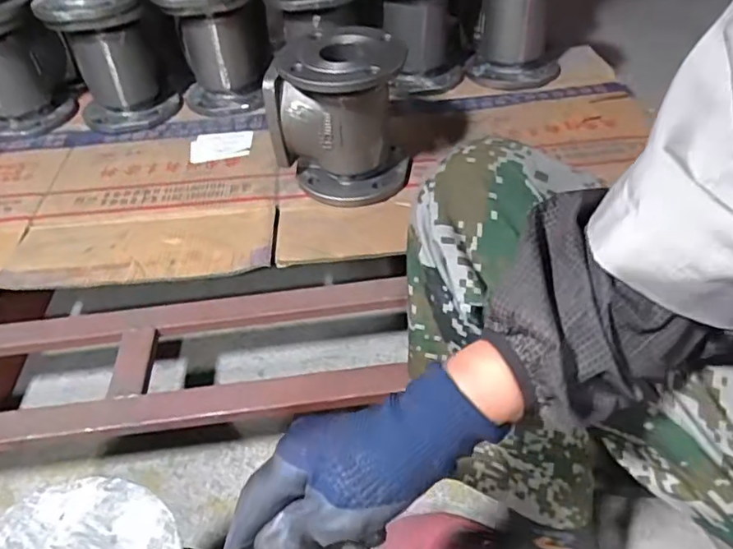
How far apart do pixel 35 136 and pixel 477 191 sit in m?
0.941

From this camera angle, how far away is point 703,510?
375 mm

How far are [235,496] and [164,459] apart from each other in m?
0.105

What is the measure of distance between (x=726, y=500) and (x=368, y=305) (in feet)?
1.449

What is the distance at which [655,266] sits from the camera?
0.894ft

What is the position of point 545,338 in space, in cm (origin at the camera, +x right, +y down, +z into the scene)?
(9.0, 3.2, 28.5)

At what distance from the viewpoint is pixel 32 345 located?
2.312ft

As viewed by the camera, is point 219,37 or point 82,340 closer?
point 82,340

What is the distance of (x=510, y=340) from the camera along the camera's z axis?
30.3cm

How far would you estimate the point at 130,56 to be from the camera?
975 millimetres

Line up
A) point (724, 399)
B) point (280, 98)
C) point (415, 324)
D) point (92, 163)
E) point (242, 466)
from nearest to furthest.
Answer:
point (724, 399), point (415, 324), point (242, 466), point (280, 98), point (92, 163)

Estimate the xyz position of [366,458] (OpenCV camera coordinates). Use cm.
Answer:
(0.0, 9.6, 29.5)

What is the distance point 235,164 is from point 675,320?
78.4 centimetres

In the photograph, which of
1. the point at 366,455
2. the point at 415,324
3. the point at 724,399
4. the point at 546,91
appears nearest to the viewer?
the point at 366,455

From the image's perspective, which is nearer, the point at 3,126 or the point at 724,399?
the point at 724,399

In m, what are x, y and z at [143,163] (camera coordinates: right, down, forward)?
(-0.374, -0.187, 0.949)

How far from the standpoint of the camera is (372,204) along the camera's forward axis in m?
0.858

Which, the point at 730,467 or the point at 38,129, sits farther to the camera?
the point at 38,129

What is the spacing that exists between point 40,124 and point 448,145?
73.9 centimetres

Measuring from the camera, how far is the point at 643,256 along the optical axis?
27.4 cm

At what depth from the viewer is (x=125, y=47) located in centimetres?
95.8

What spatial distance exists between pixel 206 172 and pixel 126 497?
2.017 ft

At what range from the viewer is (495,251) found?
0.376m
